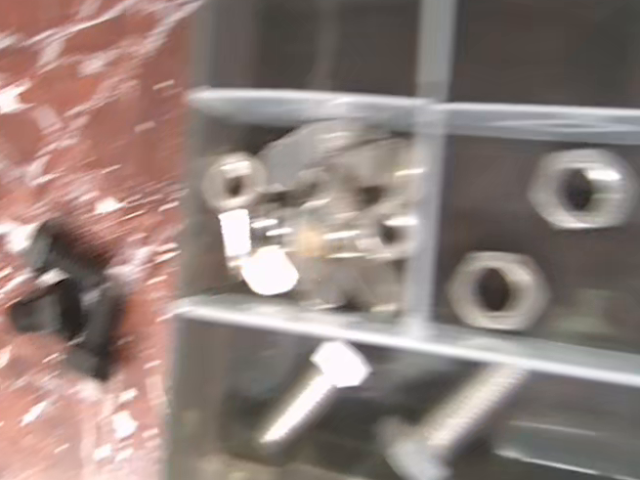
For this image, determine the depth of the spot at (468, 295). Use millimetres.
Approx. 244 millimetres.
How far back from the lens is the spot at (273, 355)? Use millimetres.
Approx. 265 millimetres.
What's the z-distance of the spot at (123, 440) from the camera? Use millimetres.
Approx. 275 millimetres.
If I'm looking through this camera, how far away is the spot at (355, 404)? Use millimetres.
Approx. 262 millimetres.
distance camera the spot at (53, 6)
Use millimetres.
Approx. 279 millimetres.
